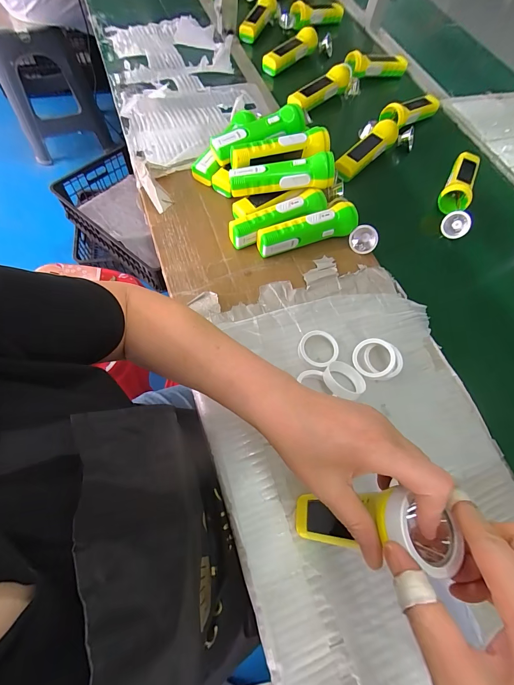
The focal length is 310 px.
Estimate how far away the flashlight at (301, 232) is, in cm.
47.6
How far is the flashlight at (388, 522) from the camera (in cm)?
26.2
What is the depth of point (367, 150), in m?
0.538
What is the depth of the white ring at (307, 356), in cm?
41.6
